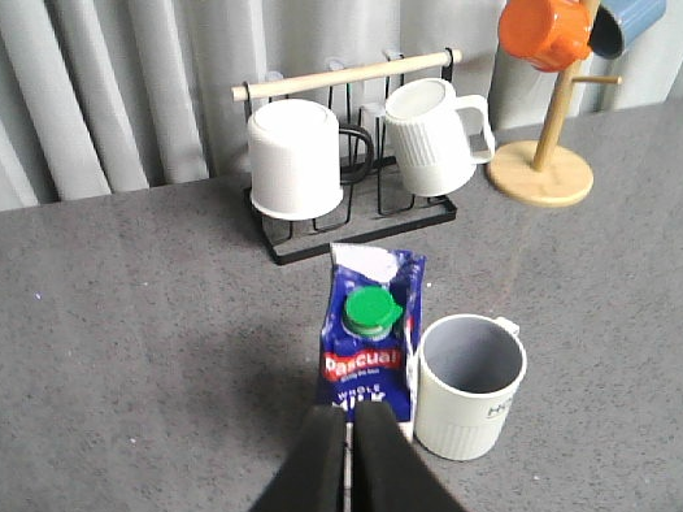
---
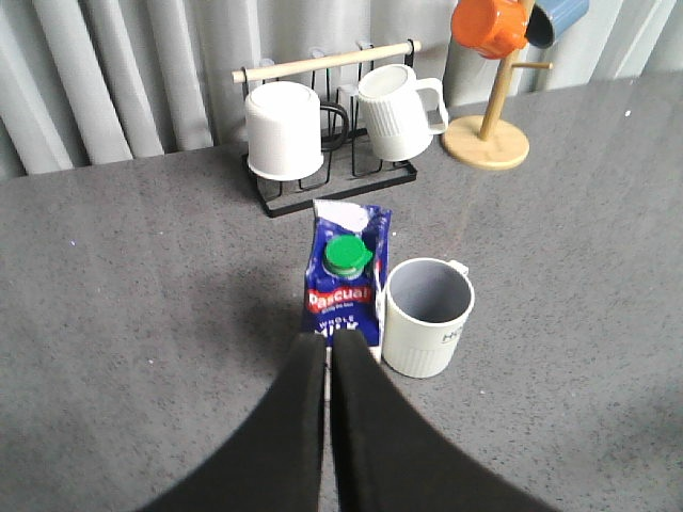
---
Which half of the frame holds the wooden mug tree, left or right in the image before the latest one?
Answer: Right.
